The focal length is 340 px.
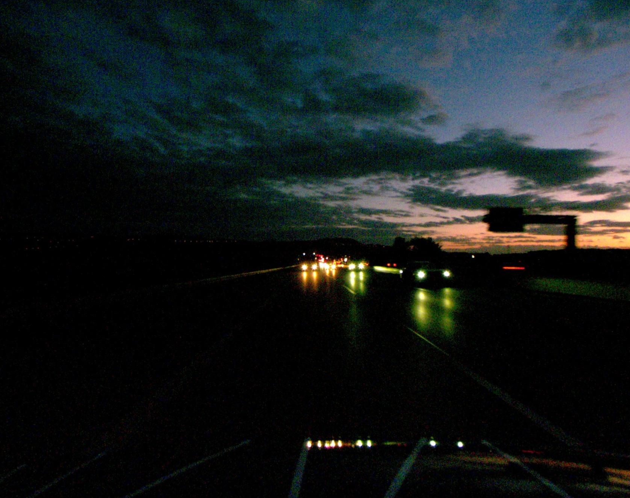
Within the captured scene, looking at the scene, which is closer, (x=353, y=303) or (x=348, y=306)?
(x=348, y=306)

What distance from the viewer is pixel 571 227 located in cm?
4220

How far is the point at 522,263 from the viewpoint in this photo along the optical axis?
126 ft

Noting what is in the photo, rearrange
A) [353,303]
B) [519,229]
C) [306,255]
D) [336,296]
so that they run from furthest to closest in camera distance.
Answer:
[306,255]
[519,229]
[336,296]
[353,303]

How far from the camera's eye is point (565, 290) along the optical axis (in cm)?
1376

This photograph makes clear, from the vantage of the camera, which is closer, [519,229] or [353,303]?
[353,303]

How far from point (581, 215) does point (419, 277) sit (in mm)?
32003

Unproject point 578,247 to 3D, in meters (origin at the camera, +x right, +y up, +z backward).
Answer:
(31.29, 0.10, -41.52)

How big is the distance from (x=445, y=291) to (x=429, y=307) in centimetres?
623

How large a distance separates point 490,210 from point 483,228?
2235 millimetres

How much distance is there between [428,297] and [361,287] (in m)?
6.66

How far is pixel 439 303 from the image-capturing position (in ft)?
42.5

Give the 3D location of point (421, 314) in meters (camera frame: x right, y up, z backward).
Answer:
(3.19, -2.00, -10.32)

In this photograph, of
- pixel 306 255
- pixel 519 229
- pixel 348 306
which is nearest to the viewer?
pixel 348 306

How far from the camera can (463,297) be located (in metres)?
14.2

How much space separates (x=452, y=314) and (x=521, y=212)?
123 ft

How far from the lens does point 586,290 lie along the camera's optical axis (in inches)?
501

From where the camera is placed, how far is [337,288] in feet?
67.8

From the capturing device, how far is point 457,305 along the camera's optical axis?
39.9ft

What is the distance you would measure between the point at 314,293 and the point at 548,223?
3756 centimetres

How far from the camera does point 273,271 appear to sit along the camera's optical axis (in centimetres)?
5173

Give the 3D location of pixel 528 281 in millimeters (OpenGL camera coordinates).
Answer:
(9937, -1554, -16132)

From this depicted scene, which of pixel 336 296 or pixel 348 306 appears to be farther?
pixel 336 296
